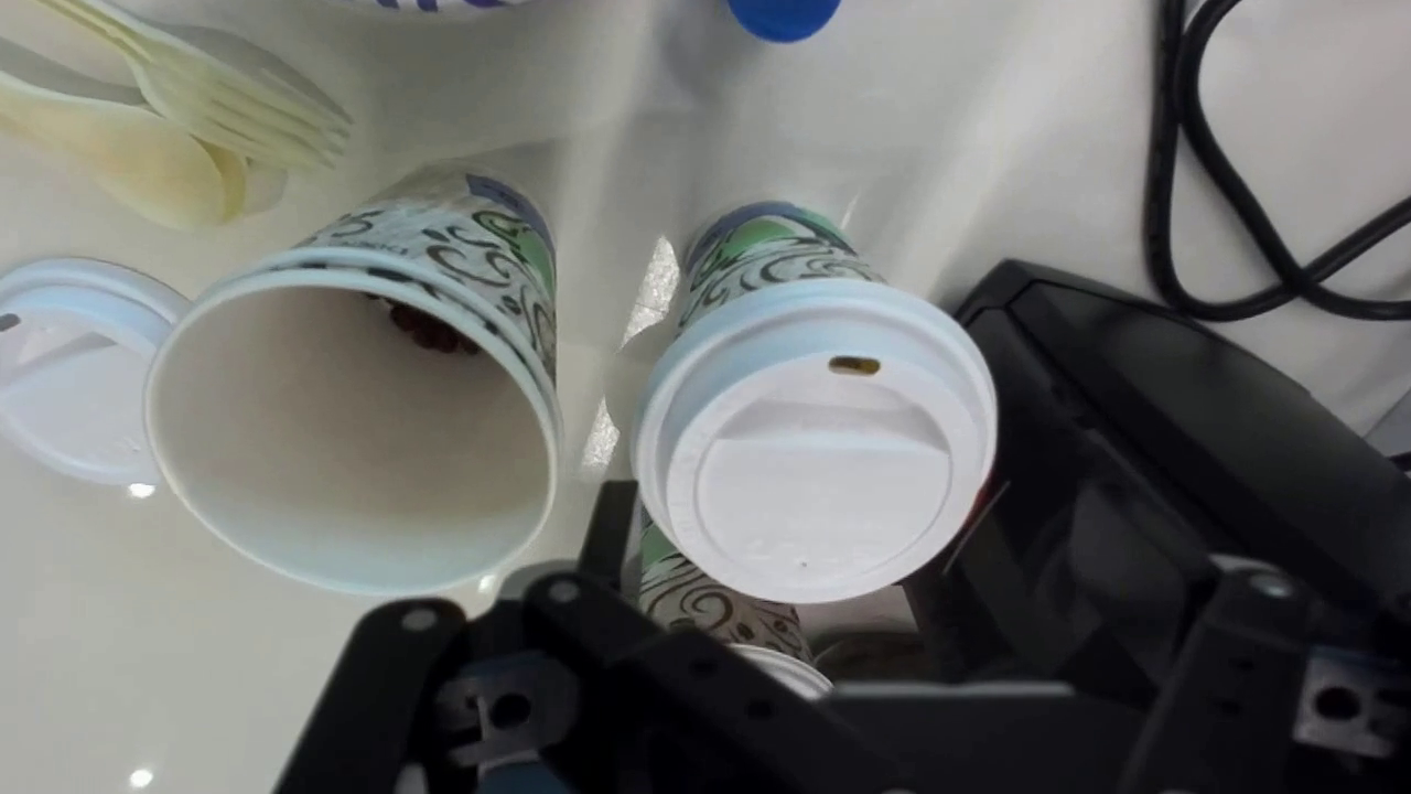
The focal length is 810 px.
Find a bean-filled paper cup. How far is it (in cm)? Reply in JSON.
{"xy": [355, 404], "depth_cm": 23.9}
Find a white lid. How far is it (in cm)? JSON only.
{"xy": [90, 315], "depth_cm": 27.2}
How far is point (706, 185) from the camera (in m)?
0.285
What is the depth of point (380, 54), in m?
0.253
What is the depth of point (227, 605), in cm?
38.0
